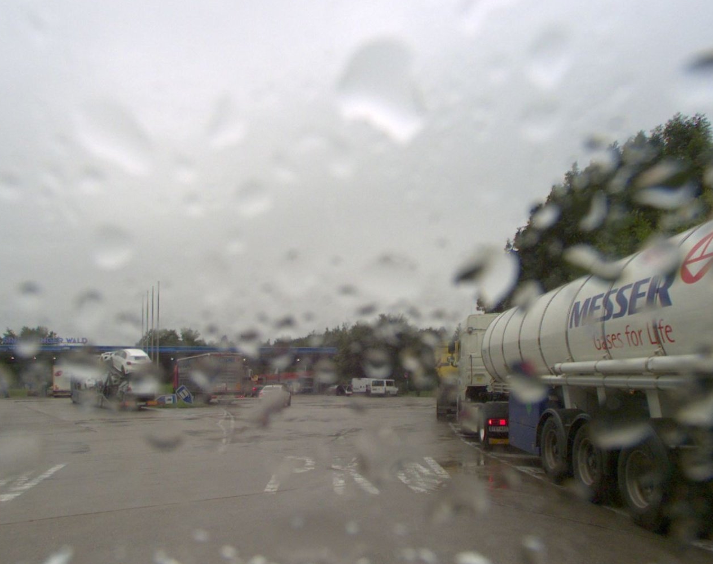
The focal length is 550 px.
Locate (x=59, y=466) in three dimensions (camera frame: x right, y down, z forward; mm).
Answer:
(-5484, 3290, 9136)

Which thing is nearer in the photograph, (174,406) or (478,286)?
(174,406)

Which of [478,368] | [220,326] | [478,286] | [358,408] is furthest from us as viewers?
[478,286]

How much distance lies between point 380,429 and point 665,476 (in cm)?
1252

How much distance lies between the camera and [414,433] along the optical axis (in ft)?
53.1

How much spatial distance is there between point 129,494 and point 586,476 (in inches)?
239

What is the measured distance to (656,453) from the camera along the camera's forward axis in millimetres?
5510

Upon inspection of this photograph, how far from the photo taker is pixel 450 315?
857 inches

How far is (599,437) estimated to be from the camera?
6.73 m

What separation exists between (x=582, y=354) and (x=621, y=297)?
1.39m

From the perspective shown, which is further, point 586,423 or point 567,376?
point 567,376

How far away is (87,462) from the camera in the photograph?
31.4 feet

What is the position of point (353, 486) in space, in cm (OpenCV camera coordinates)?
(-6, 294, 763)

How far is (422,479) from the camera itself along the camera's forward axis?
27.2ft

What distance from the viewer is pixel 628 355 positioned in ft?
22.1

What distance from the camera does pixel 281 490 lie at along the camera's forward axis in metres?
7.15

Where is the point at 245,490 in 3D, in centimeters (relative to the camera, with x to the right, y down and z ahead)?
(-157, 286, 715)

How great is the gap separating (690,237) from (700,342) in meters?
1.17

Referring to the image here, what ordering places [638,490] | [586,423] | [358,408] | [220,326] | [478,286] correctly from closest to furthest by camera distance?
[638,490] → [586,423] → [358,408] → [220,326] → [478,286]

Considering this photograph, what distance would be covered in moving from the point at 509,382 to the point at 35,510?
357 inches

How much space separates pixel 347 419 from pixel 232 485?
47.6 ft

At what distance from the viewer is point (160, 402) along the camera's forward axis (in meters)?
30.8

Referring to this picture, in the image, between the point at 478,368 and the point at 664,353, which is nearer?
the point at 664,353
